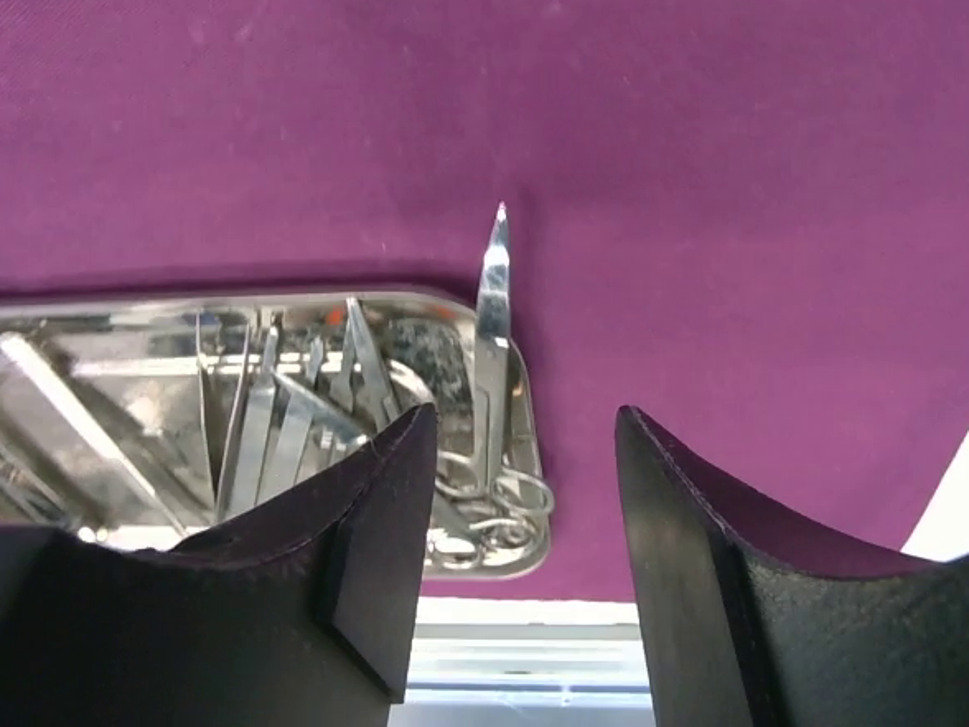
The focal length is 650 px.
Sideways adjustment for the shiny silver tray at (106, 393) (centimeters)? 15.4 cm left.
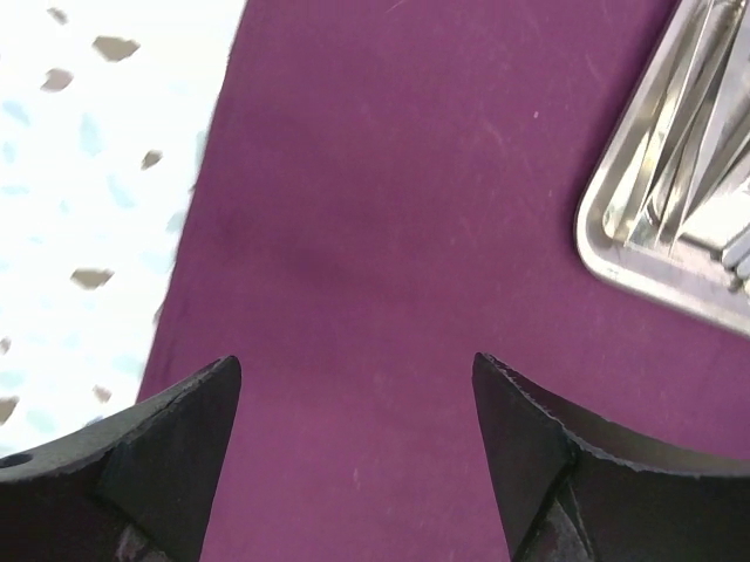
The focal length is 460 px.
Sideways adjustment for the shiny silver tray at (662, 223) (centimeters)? 15.9 cm right.
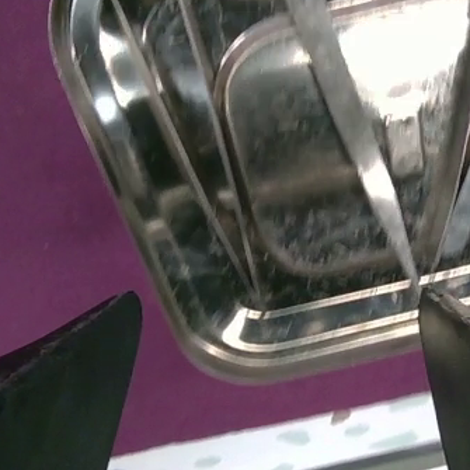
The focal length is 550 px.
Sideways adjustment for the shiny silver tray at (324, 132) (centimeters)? 1.3 cm right.
